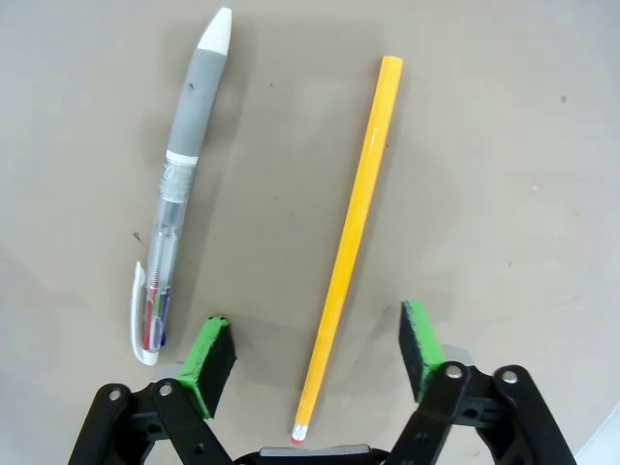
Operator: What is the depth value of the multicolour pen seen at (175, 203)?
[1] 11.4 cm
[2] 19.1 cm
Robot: 1
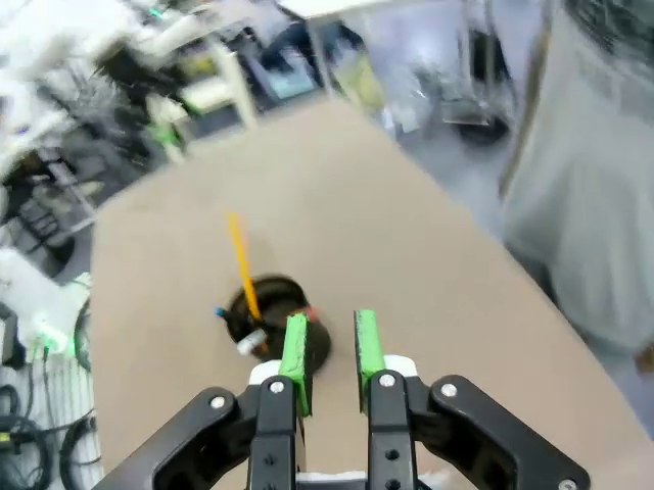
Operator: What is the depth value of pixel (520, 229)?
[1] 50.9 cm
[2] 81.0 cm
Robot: 1
